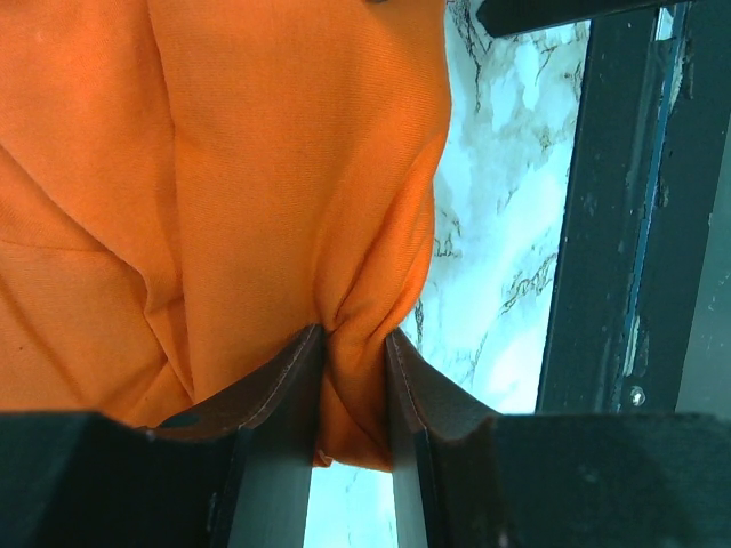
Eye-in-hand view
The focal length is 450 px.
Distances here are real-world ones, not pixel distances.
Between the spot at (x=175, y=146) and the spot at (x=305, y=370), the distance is 7.1 cm.
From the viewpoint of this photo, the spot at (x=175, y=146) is 12.2 cm away.
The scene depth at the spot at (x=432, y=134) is 12.1 cm.
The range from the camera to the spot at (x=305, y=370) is 11.2 cm.
